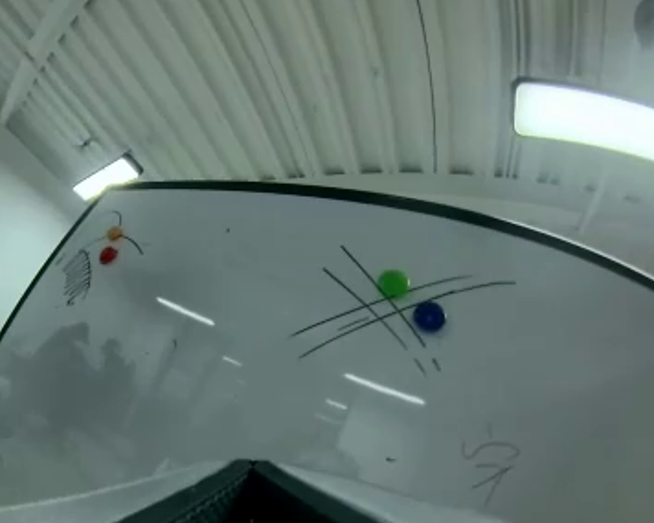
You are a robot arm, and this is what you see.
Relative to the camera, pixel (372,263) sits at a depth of 30.8 cm.
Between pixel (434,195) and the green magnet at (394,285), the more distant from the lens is pixel (434,195).
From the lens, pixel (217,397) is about 22.1 cm away.
